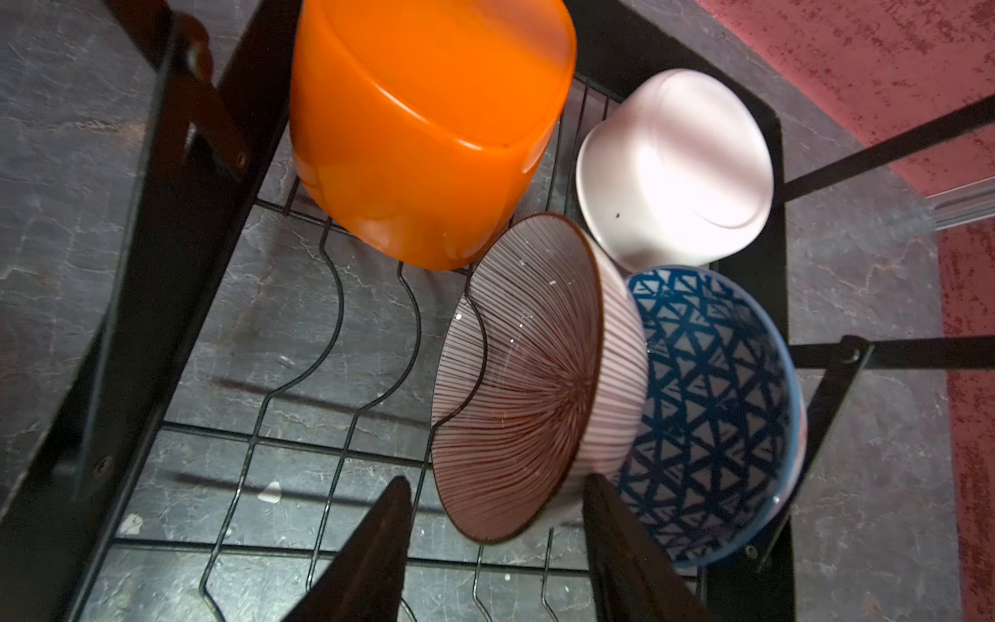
[request] vertical offset, wrist-cam image, gripper line to the orange bowl seen at column 426, row 125
Use a full sentence.
[reply] The gripper's vertical error to the orange bowl seen at column 426, row 125, expressed in its own frame, is 3.4 inches up.
[request] Sideways distance, fingertips to the striped bowl seen at column 527, row 377? Use a full sentence.
[reply] The off-center distance of the striped bowl seen at column 527, row 377 from the gripper centerline is 0.7 inches to the right.
[request] What's the lateral misalignment of the blue-triangle bowl seen at column 716, row 409 relative to the jaws? Use a full sentence.
[reply] Measured left/right from the fingertips, the blue-triangle bowl seen at column 716, row 409 sits 4.2 inches to the right.
[request] What's the forward offset of the blue-triangle bowl seen at column 716, row 409 from the fingertips along the tool axis? Use a full sentence.
[reply] Along where the gripper points, the separation between its tips and the blue-triangle bowl seen at column 716, row 409 is 2.6 inches.
[request] How far does the hand need to go straight ahead to be even with the orange bowl seen at column 426, row 125? Use a full sentence.
[reply] Measured along the approach axis, the fingertips are short of the orange bowl seen at column 426, row 125 by 2.1 inches.
[request] Camera-to-striped bowl seen at column 527, row 377 range? Use a full sentence.
[reply] The striped bowl seen at column 527, row 377 has a depth from the camera of 6.8 inches.
